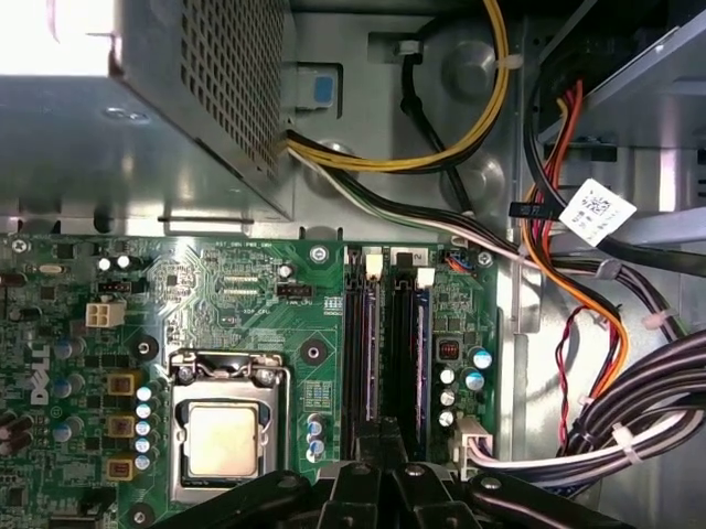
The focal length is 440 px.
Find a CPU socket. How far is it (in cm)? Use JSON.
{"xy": [226, 412], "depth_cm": 18.6}
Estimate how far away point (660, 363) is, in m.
0.13
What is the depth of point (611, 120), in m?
0.17
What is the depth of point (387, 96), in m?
0.20
